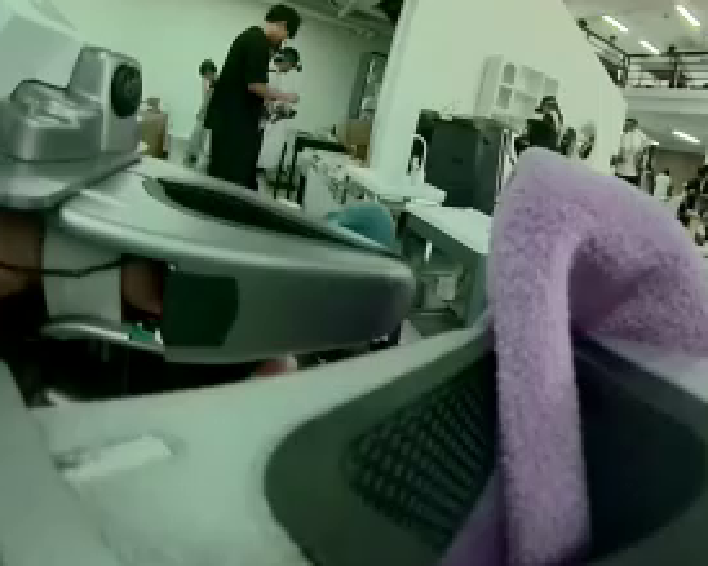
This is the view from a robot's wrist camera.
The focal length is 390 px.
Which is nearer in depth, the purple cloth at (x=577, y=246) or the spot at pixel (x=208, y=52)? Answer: the purple cloth at (x=577, y=246)
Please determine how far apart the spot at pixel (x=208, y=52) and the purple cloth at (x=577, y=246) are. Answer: 6.10 meters
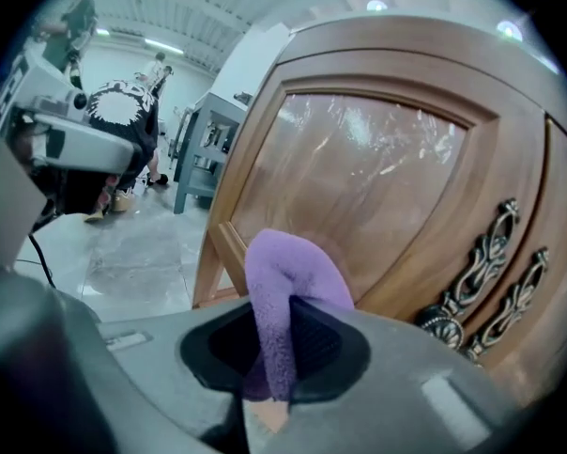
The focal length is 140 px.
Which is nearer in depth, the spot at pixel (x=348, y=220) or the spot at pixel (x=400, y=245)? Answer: the spot at pixel (x=400, y=245)
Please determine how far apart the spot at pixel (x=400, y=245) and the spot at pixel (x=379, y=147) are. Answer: 0.06 meters
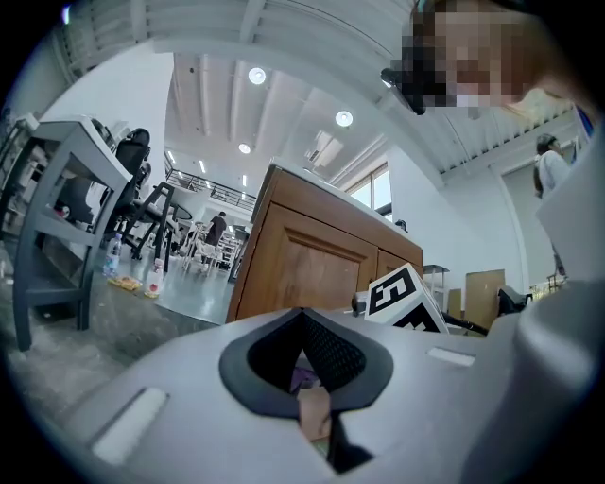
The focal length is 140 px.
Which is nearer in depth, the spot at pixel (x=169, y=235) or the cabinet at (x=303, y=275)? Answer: the cabinet at (x=303, y=275)
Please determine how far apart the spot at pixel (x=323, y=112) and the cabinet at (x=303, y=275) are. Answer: 5.67 meters
